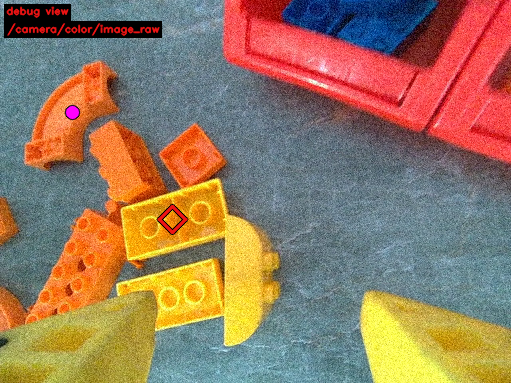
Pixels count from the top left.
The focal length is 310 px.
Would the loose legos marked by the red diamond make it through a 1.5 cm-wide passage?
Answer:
No
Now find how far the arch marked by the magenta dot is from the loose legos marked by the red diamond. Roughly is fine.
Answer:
12 cm
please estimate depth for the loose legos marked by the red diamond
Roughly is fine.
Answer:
18 cm
